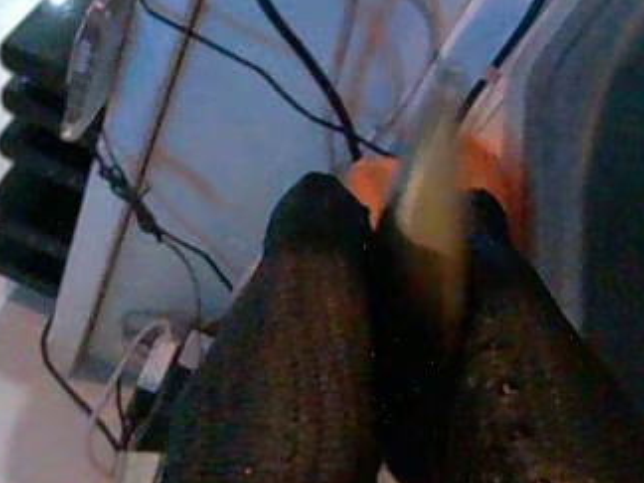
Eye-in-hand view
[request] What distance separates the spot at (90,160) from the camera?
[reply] About 28.6 inches
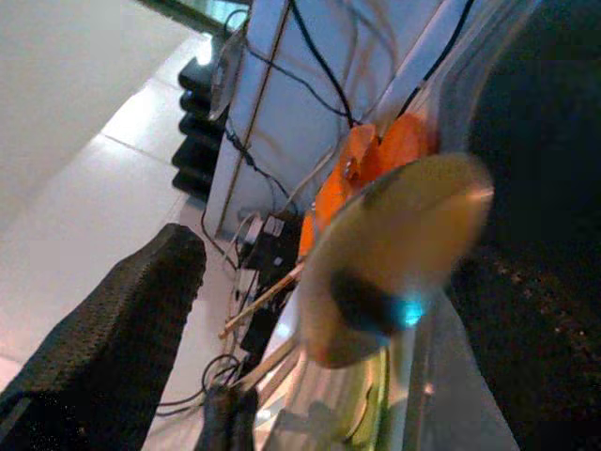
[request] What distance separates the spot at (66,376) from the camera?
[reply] About 2.1 inches
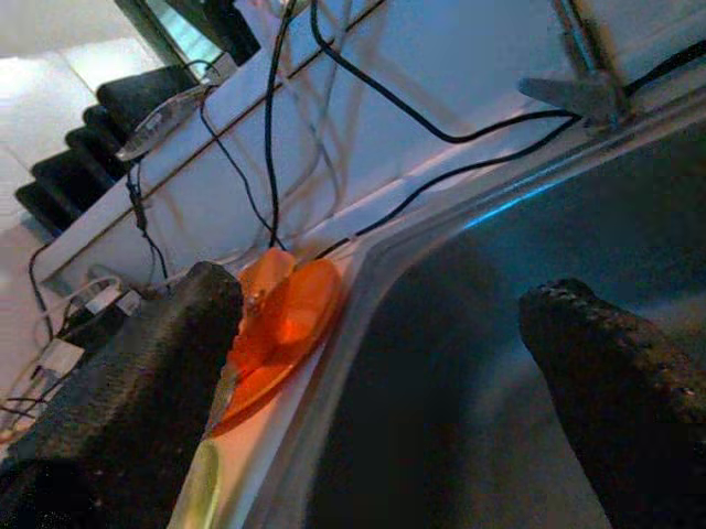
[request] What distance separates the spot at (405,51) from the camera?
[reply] About 15.8 inches
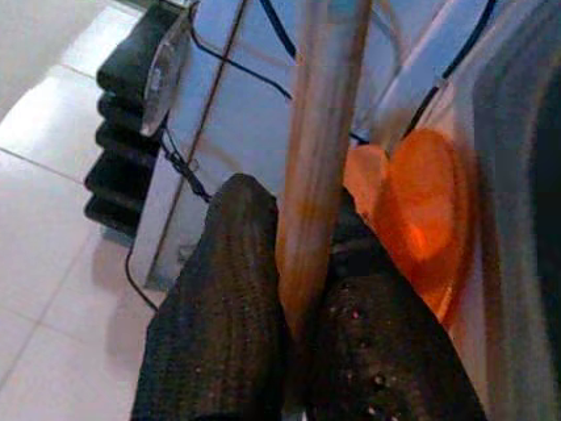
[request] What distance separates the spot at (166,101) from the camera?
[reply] About 20.2 inches
